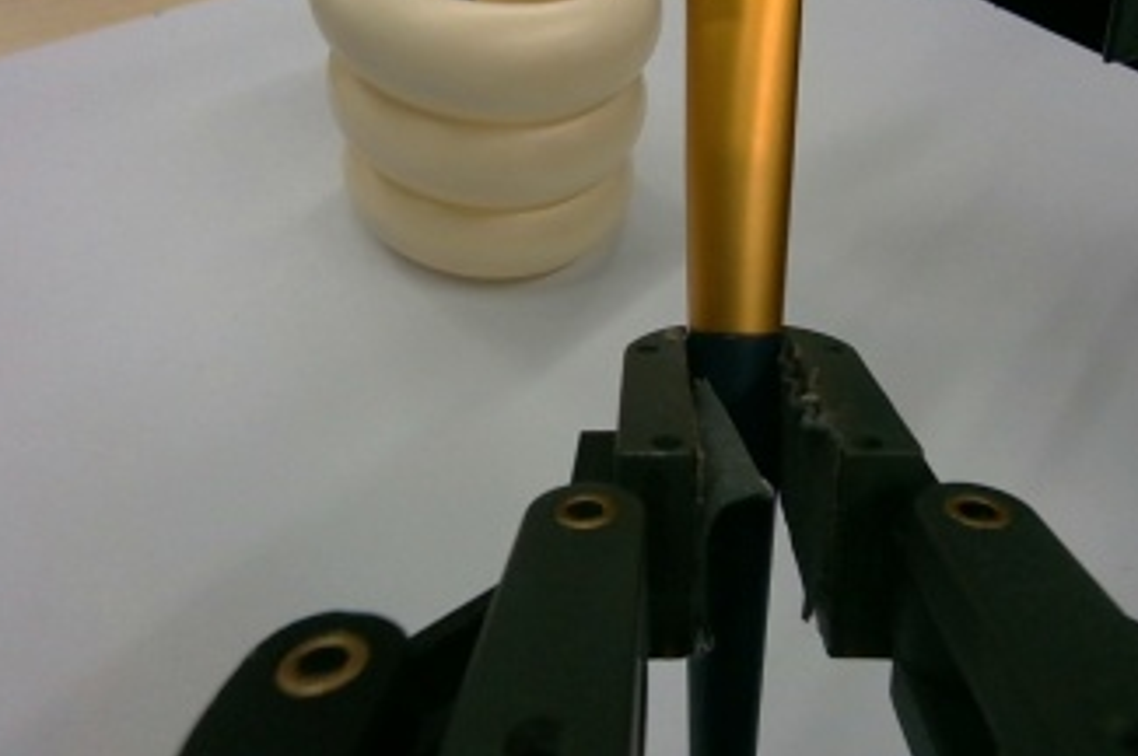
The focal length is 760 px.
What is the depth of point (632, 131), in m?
0.250
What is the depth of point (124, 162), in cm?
27.6
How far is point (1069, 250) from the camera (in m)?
0.336
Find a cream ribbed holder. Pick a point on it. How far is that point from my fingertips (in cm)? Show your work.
Where the fingertips would meet: pixel (736, 390), depth ≈ 11.4 cm
Cream ribbed holder: pixel (484, 85), depth ≈ 20.2 cm
Forward = object depth − fingertip depth = 20.2 − 11.4 = 8.8 cm
Right of the fingertips ≈ -5.9 cm
Down from the fingertips ≈ -7.5 cm
Straight-line distance = √(forward² + right² + down²) = √(8.8² + (-5.9)² + (-7.5)²) = 13.0 cm
